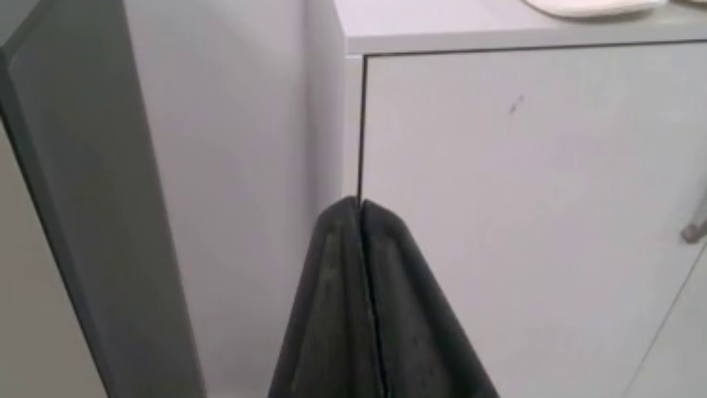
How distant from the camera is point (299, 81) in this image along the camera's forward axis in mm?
694

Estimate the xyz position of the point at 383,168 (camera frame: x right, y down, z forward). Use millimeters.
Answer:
(18, -19, 399)

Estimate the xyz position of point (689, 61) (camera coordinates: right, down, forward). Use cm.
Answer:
(20.0, -8.1, 38.7)

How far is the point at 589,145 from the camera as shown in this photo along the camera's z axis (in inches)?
16.26

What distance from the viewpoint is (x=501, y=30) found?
35.4cm

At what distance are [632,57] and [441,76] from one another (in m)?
0.114

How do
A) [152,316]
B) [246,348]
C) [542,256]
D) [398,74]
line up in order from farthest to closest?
[246,348] → [152,316] → [542,256] → [398,74]

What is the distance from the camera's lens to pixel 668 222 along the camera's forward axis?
475 millimetres

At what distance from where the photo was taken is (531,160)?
1.356ft

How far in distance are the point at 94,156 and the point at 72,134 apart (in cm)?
5.8

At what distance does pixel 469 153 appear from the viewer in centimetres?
40.1

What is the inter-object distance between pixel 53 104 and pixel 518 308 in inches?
15.13

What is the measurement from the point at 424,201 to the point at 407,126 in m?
0.062

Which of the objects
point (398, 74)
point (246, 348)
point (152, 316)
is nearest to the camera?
point (398, 74)

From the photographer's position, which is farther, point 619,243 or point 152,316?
point 152,316

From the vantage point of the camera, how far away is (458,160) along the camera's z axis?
1.327 ft

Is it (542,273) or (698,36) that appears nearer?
(698,36)

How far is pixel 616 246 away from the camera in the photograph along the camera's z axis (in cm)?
48.2

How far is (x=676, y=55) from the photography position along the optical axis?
382 millimetres

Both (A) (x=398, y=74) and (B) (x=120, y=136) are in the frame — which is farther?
(B) (x=120, y=136)

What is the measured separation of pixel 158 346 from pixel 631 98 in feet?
1.744

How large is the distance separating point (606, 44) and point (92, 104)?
36.8 centimetres

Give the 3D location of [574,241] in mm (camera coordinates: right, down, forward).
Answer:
(165, 33, 472)
